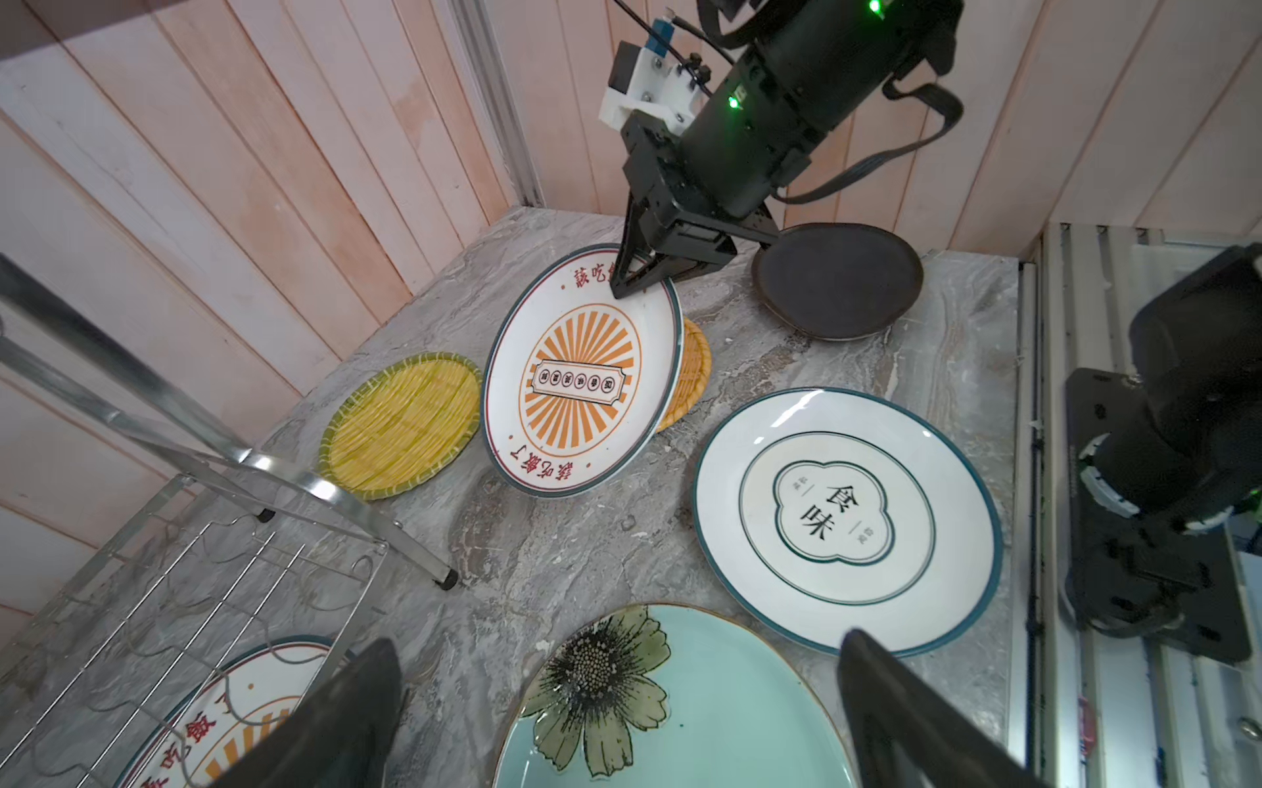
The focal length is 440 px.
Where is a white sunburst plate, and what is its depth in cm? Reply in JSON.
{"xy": [580, 372], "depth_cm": 32.3}
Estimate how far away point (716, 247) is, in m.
0.256
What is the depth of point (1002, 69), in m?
0.419
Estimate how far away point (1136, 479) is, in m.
0.283
